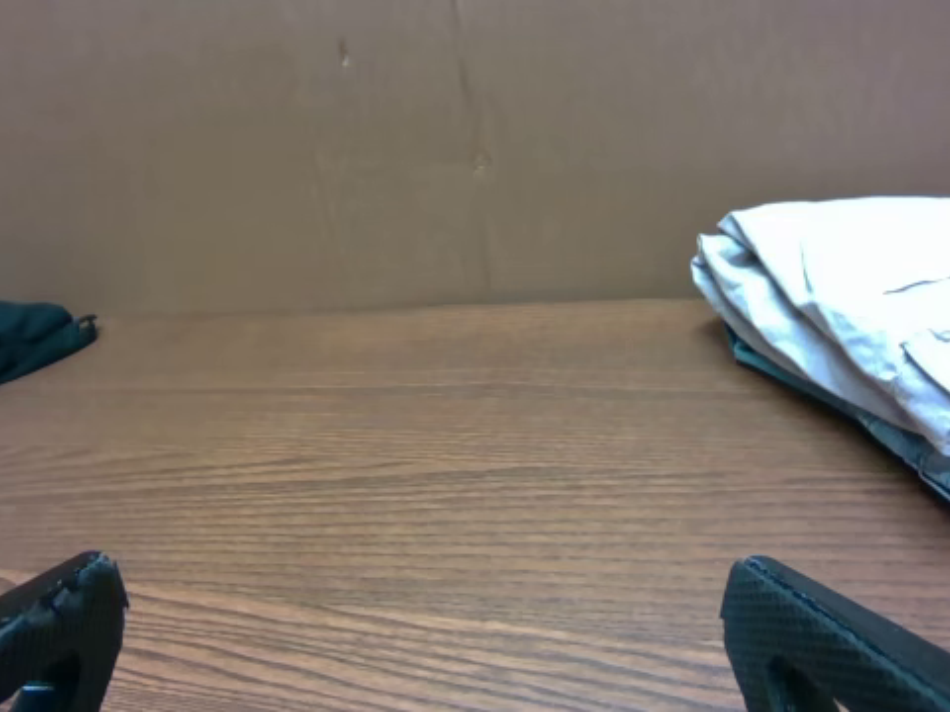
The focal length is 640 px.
Prompt: The cloth near (891, 289): nearer than 74 cm to the end effector's fingertips? Answer in JSON.
Response: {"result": true}

